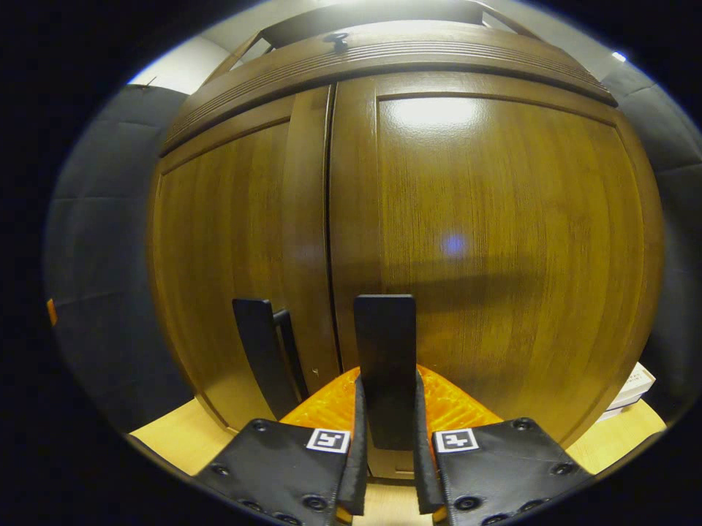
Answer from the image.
[request] At what distance from the camera does the surface at (510, 345) appear in mm? Number only.
[reply] 129
[request] How far off is the surface at (489, 133) from whoever took this picture in mm? Number only.
[reply] 116
[request] Between the surface at (267, 341) and the surface at (489, 133), what's the distance in mm? Number only.
[reply] 219
[request] the camera and the surface at (267, 341) more than 70 mm apart? (Y/N)
[reply] Y
[request] distance from camera to the surface at (481, 351) in mm? Number only.
[reply] 135
[request] what is distance of the surface at (428, 337) to the camera
Use mm. Number only.
[reply] 144
[request] please estimate depth for the surface at (264, 323)
Use mm. Number only.
[reply] 141
[request] How far does the surface at (479, 153) lie from the point of view of this shot in mm? Number only.
[reply] 121
